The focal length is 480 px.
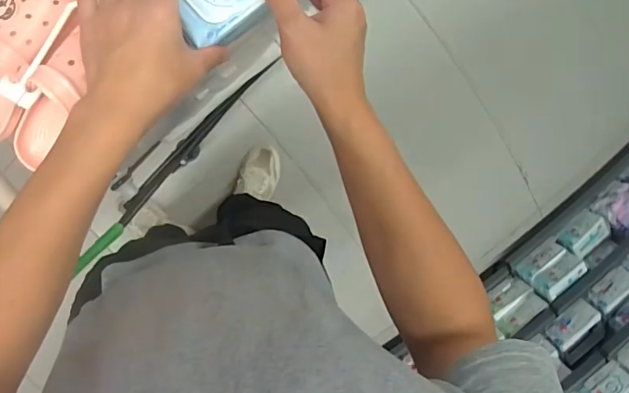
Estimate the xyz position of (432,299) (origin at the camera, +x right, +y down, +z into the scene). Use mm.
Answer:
(95, 76, 367)

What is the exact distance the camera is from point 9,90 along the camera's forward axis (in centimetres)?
35.4

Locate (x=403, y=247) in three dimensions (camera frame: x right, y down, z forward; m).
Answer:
(0.069, 0.037, 0.368)

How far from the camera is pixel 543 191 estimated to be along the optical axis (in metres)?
1.471

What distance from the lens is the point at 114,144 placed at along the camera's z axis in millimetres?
301

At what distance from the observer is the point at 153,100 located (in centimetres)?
31.7

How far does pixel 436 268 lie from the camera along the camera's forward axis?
368mm

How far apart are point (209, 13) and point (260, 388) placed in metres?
0.291

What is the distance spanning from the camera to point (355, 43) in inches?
14.07

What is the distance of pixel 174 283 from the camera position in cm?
38.6

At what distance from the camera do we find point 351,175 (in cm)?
38.3

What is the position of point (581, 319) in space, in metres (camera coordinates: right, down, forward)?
(0.718, 0.261, 1.102)

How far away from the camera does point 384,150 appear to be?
368 millimetres
